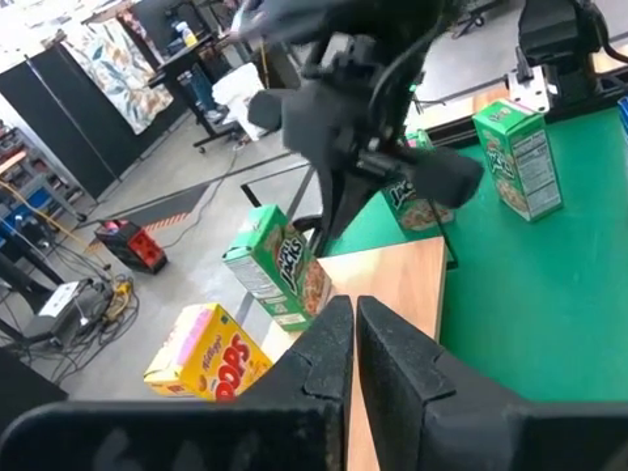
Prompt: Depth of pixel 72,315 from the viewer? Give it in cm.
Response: 290.7

